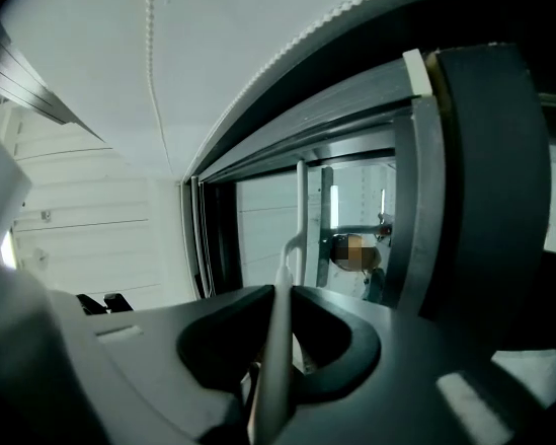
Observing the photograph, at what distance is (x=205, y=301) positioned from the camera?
0.072 m

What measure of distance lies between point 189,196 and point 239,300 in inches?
53.15

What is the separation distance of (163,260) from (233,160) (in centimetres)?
153.3

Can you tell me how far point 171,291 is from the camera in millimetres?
1443

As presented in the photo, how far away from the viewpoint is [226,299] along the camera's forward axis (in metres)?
0.077

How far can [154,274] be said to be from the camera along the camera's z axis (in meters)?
1.334

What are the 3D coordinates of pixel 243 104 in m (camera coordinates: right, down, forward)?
(-0.038, -0.123, 0.135)

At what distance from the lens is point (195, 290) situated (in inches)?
50.12

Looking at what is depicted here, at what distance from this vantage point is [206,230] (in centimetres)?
64.6

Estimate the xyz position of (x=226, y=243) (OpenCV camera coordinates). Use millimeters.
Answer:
(-247, 103, 718)

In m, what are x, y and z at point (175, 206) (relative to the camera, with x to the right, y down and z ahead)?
(-0.858, -0.126, 1.157)

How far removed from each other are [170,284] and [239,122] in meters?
1.843

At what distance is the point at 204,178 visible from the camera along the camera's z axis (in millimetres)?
524

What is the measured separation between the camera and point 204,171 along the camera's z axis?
487 millimetres

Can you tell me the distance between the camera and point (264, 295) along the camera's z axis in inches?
3.59
